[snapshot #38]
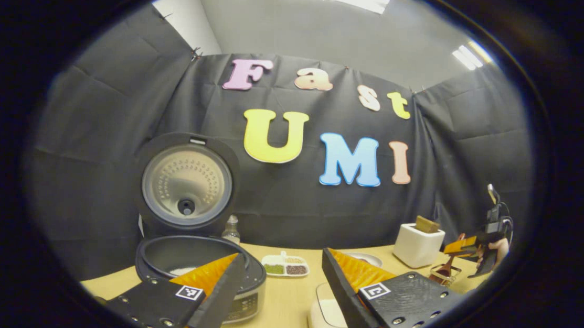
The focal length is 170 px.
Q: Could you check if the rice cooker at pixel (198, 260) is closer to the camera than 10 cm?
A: nope
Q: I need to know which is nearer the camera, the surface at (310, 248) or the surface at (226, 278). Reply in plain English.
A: The nearer one is the surface at (226, 278).
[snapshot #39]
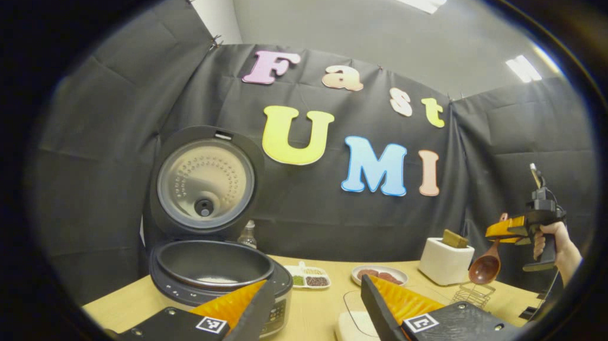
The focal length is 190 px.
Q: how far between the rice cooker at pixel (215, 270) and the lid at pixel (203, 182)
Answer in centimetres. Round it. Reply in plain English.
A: ~22 cm
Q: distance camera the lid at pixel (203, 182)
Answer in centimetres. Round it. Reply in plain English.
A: 37 cm.
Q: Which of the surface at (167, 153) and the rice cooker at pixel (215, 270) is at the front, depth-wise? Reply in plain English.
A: The surface at (167, 153) is closer to the camera.
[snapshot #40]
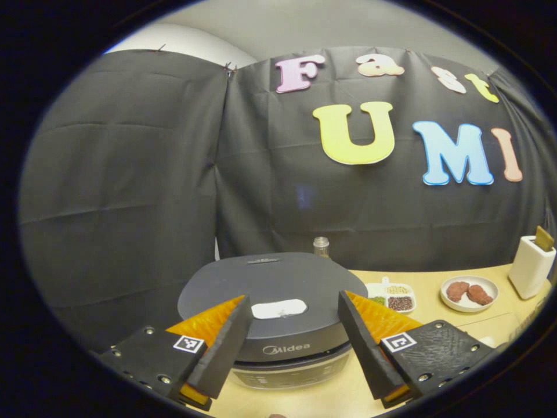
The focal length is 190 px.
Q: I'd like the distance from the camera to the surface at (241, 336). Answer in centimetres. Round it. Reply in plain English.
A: The camera is 11 cm from the surface at (241, 336).
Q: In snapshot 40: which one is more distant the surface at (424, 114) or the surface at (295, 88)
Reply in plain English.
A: The surface at (295, 88) is farther.
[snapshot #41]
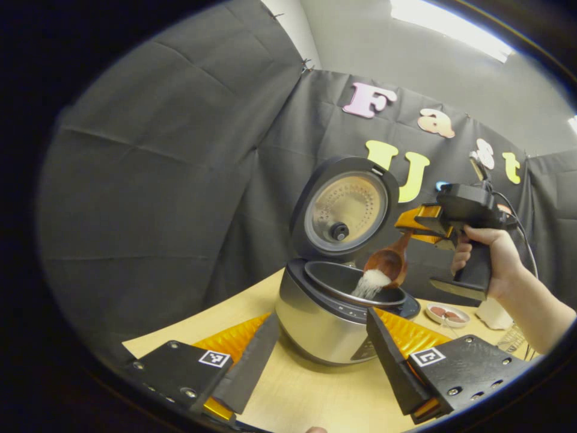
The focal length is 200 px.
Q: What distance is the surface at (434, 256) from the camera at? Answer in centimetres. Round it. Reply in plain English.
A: Roughly 75 cm from the viewpoint.
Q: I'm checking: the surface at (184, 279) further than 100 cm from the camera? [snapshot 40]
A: nope
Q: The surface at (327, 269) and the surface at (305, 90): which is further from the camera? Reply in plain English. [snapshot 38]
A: The surface at (305, 90), I'd say.
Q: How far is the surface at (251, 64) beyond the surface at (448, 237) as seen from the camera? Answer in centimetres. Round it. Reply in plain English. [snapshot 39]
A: About 41 cm further away.
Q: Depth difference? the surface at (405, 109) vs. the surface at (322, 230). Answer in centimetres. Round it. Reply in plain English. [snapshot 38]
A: My estimate is 24 cm.
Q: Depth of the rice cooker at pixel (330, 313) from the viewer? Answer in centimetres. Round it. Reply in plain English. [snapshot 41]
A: The depth is 22 cm.
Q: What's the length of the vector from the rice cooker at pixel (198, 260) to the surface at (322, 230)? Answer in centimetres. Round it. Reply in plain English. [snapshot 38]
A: It's about 68 cm.
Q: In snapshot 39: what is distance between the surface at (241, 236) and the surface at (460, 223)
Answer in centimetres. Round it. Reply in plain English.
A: Approximately 144 cm.
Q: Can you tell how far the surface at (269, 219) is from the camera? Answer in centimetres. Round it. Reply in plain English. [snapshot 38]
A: I'd say 79 cm.
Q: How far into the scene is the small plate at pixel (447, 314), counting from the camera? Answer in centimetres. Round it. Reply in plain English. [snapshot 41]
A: 46 cm or so.
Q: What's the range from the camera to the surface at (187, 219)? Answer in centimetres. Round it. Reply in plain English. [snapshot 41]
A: Roughly 63 cm from the viewpoint.
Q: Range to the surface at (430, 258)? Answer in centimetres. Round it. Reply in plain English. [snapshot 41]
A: Roughly 76 cm.
